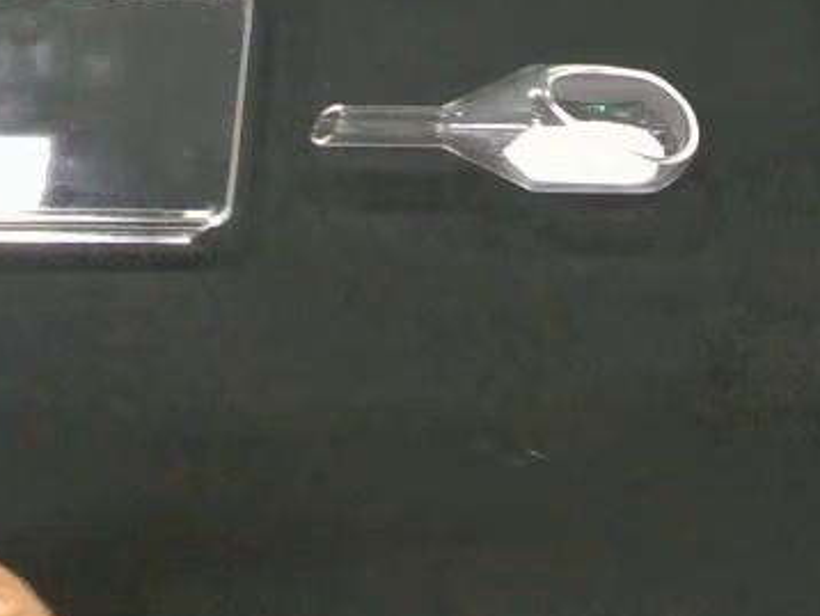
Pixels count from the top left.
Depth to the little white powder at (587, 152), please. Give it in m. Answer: 0.394
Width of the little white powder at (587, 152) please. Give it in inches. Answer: 0.7
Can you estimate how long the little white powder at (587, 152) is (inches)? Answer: 1.8
